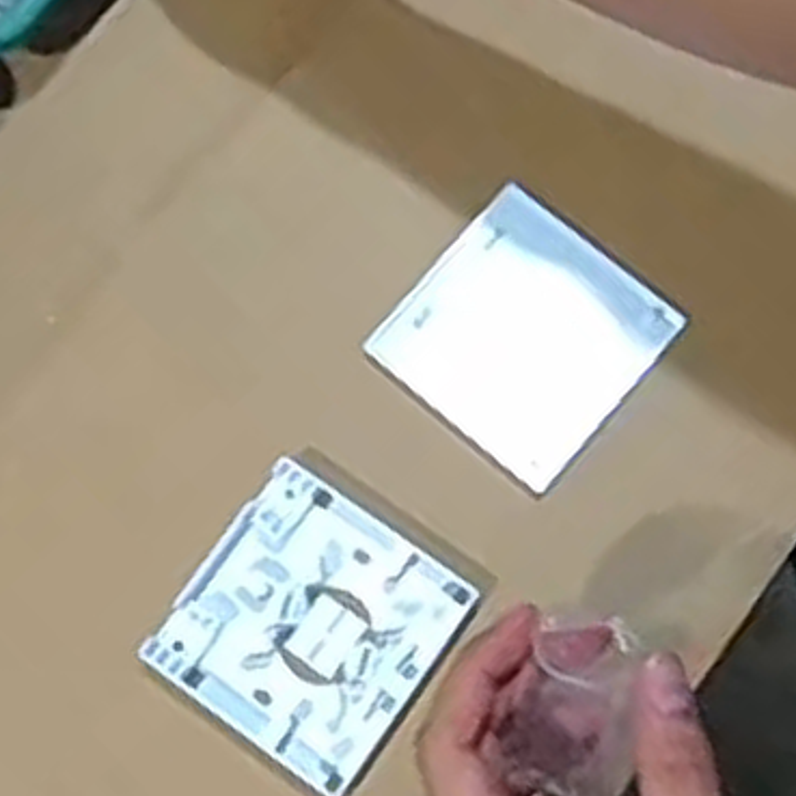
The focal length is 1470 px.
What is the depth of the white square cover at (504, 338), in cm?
54.4
